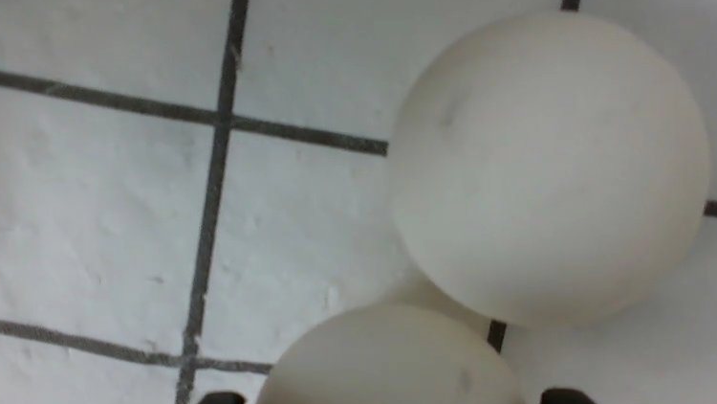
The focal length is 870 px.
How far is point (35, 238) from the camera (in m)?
0.140
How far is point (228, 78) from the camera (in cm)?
13.3
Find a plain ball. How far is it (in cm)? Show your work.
Location: (549, 143)
Edge pixels: (390, 180), (709, 157)
Apparent span = √((709 - 390)² + (180 - 157)²) = 320 px
Physical span ≈ 3.9 cm
Depth = focal length × physical span / apparent span = 870 × 3.9 / 320 = 10.6 cm
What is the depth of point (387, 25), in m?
0.131
